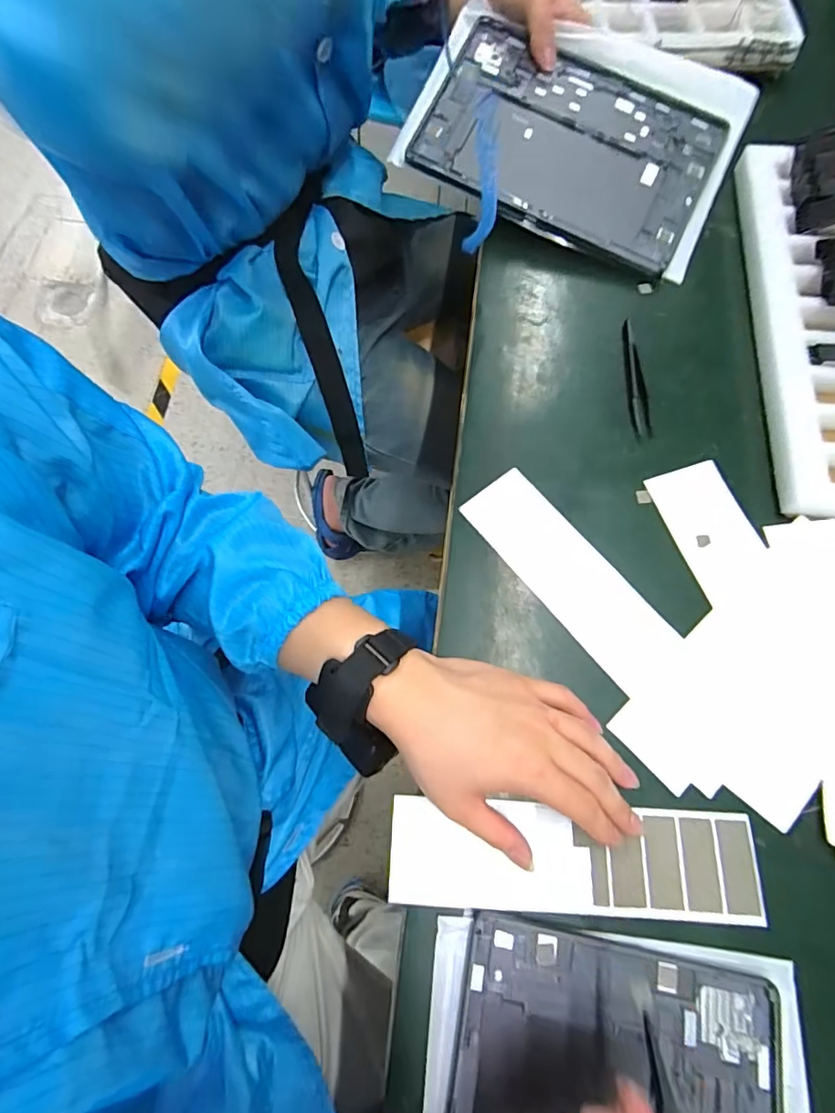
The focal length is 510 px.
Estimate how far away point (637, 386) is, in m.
0.419
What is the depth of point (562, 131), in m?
0.466
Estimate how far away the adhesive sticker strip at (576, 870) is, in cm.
31.1
